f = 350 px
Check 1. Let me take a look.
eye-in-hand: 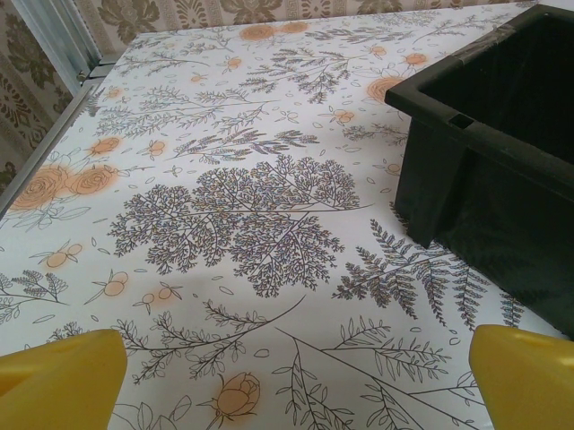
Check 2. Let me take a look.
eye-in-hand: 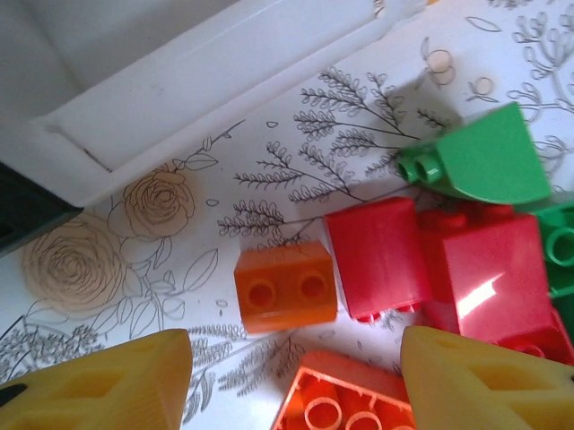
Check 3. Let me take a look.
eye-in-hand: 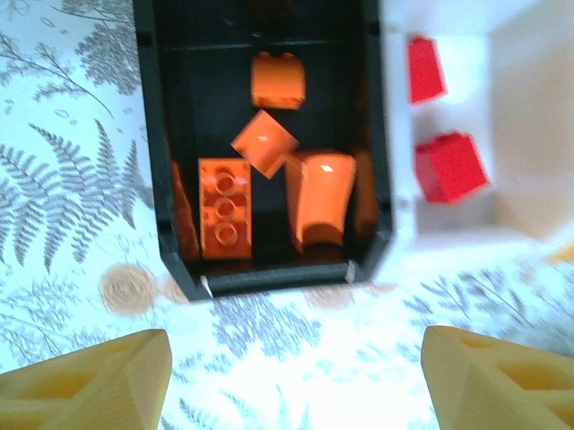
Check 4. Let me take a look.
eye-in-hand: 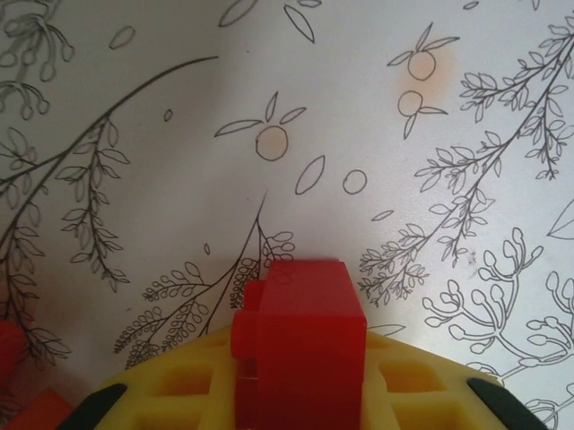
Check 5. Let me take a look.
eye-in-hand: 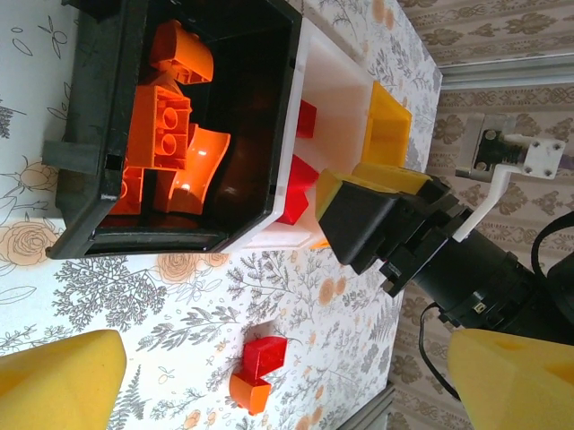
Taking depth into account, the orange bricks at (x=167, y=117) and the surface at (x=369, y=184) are 5.5 inches apart.
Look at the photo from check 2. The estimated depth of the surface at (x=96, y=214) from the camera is 5.2 inches.
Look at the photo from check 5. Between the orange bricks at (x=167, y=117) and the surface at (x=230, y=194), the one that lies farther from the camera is the surface at (x=230, y=194).
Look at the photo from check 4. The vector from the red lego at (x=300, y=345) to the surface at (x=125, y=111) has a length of 2.6 inches.
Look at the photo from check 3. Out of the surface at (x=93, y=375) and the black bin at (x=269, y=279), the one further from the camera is the black bin at (x=269, y=279).
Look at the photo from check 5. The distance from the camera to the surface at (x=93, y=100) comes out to 6.8 inches.
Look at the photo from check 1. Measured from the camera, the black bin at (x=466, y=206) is 6.2 inches away.
